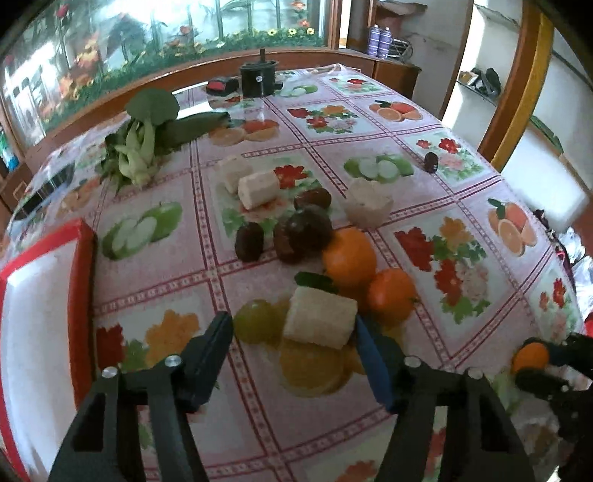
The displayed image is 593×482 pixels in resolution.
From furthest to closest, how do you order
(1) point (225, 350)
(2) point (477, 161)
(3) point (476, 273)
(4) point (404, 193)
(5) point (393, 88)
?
(5) point (393, 88) → (2) point (477, 161) → (4) point (404, 193) → (3) point (476, 273) → (1) point (225, 350)

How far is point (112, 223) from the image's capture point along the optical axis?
0.169m

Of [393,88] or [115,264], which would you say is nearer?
[115,264]

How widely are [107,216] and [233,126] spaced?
0.612 ft

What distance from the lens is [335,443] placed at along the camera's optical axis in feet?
0.291

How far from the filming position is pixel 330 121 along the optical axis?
0.921 feet

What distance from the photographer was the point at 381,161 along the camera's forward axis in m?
0.230

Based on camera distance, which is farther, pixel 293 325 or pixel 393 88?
pixel 393 88

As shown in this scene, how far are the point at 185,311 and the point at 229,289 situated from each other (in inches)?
1.30

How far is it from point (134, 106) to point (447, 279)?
39.6cm

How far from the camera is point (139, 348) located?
0.112 metres

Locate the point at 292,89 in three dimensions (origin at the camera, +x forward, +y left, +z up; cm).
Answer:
(35.8, 0.6, 27.8)

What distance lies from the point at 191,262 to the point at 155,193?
3.75 inches

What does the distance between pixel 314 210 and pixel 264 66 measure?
32.1cm

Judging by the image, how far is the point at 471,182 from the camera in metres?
0.216

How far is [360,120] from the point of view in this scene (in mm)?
285

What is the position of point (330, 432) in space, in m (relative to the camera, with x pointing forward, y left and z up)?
(0.093, -0.019, -0.103)

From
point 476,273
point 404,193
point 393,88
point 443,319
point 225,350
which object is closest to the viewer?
point 225,350

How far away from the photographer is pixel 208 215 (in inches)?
6.87

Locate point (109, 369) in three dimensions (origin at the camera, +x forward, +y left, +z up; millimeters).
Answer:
(56, 72, -48)

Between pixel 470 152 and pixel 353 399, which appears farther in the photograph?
pixel 470 152

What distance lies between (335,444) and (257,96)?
44.3 cm

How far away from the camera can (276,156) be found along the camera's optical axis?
0.224 metres
